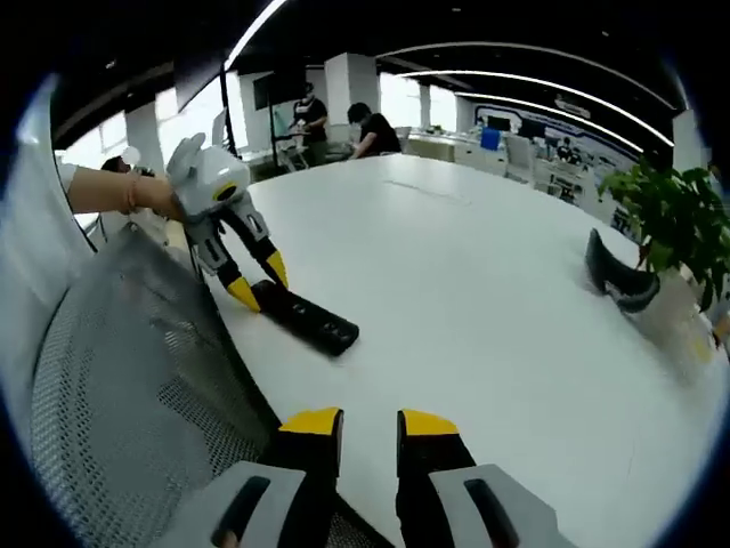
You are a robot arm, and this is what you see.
Distance between the surface at [502, 451] and the surface at [510, 387] please
Measure in millimetres. Reply in plain English. In the real scene, the surface at [502, 451] and the surface at [510, 387] are separated by 61 mm, point to point.
How far back is the surface at [244, 293] relative to the surface at [384, 365], as seen by the camera in millimetres? Reply in plain English. The surface at [244, 293] is farther from the camera than the surface at [384, 365] by 32 mm.
At what distance from the camera does the surface at [345, 102] appear in millimetres? Reply in plain English. The estimated depth of the surface at [345, 102] from the camera is 2887 mm.
What's the straight distance from the surface at [384, 365] over to the surface at [211, 115] in millimetres? Reply in plain English. Taking depth into account, the surface at [384, 365] and the surface at [211, 115] are 4343 mm apart.
Between the surface at [325, 436] and the surface at [502, 451], which is further from where the shot was taken? Reply in plain English. Looking at the surface at [502, 451] and the surface at [325, 436], the one further back is the surface at [502, 451].
How far does the surface at [211, 115] lie from the point of view of this shot in millimetres? Reply in plain English. In this image, the depth of the surface at [211, 115] is roughly 2410 mm.
Guess how far the surface at [510, 387] is from the lens. Measure in millimetres. Reply in plain English. The depth of the surface at [510, 387] is 174 mm.
